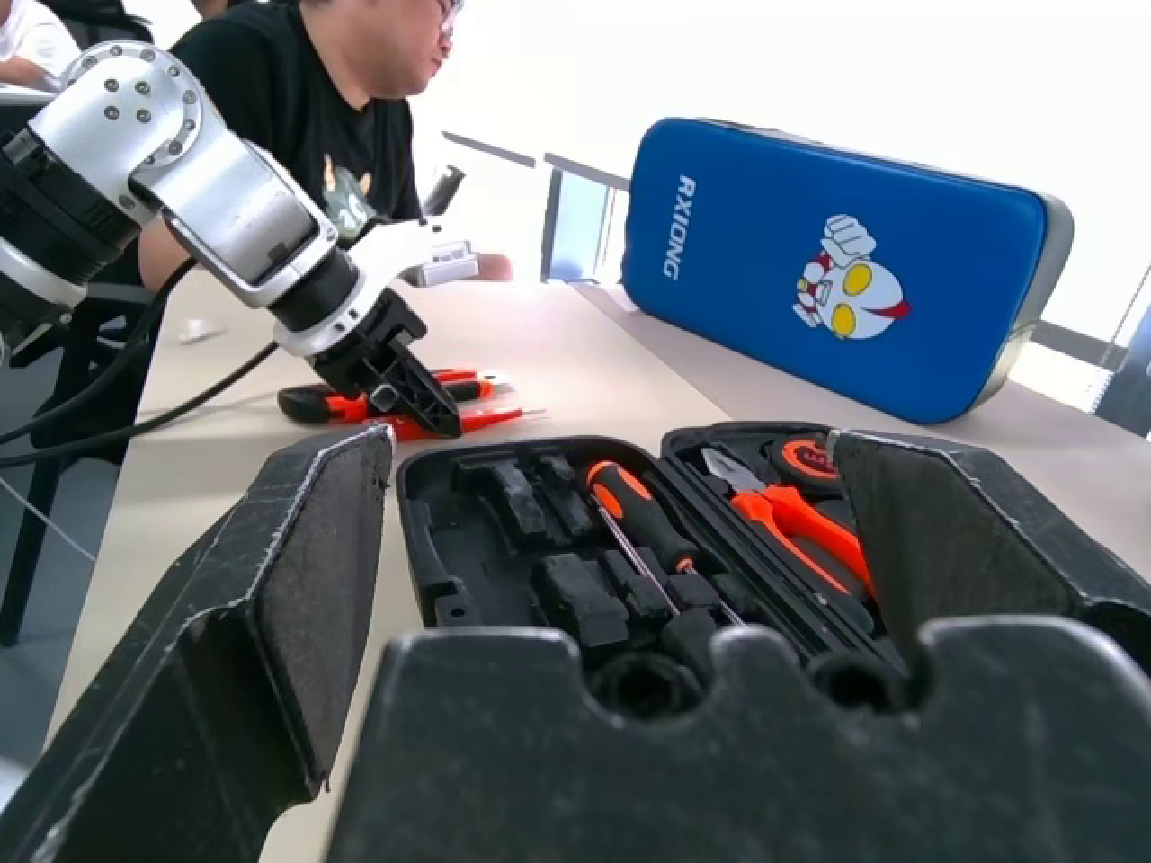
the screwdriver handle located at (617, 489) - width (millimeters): 23
